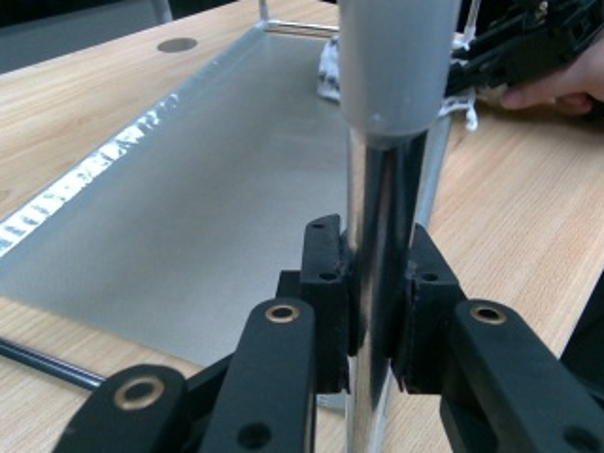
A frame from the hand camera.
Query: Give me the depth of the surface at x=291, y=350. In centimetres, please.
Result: about 6.3 cm
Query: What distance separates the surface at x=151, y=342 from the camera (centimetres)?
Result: about 21.4 cm
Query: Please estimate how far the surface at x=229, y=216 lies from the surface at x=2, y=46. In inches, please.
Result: about 61.1 in
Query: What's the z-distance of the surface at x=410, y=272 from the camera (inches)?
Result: about 3.2 in
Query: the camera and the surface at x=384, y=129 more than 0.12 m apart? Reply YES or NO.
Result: NO
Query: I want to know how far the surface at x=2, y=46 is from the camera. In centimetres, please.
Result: about 137.6 cm
